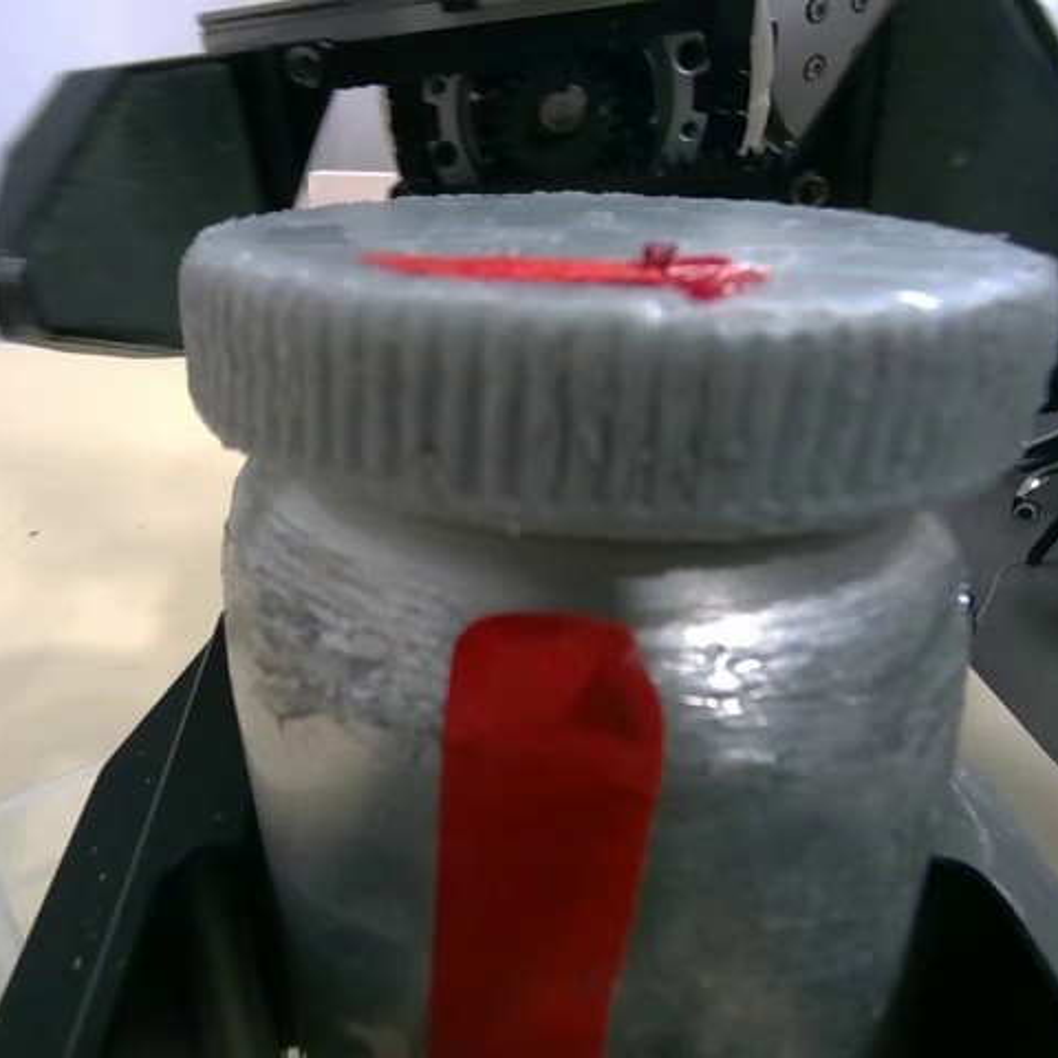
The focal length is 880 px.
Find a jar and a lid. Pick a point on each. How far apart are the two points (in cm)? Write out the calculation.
Jar: pixel (591, 770), depth: about 5.7 cm
Lid: pixel (627, 353), depth: about 5.1 cm
Difference across the image: about 2.6 cm
Depth difference = 5.7 - 5.1 = 0.6 cm
Straight-line distance = sqrt(difference across the image^2 + depth difference^2) = sqrt(2.6^2 + 0.6^2) = 2.7 cm
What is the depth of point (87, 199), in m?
0.081
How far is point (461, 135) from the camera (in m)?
0.119
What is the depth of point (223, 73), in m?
0.100
